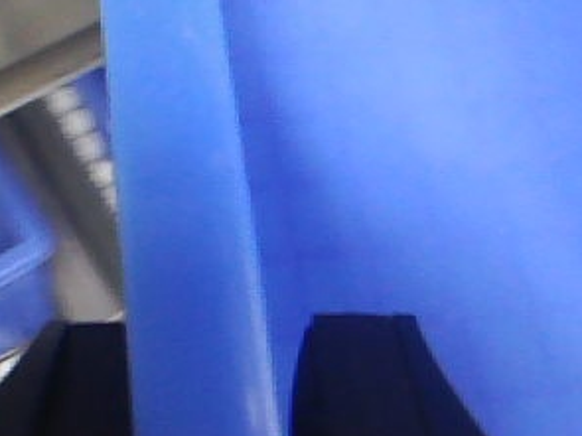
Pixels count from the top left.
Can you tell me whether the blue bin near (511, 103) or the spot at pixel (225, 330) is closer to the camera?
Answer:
The spot at pixel (225, 330) is nearer.
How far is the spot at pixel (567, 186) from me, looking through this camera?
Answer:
Looks like 29.5 centimeters.
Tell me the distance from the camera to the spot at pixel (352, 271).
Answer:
The depth is 25.5 centimeters.
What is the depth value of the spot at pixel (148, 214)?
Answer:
11.0 centimeters or so.
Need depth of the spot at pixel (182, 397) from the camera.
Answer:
Depth: 9.5 centimeters.
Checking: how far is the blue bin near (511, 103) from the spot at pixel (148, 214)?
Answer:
Just about 21.1 centimeters.
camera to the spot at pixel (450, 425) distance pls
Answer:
9.1 centimeters, roughly.
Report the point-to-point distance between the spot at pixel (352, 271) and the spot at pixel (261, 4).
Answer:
Estimated: 9.8 centimeters.
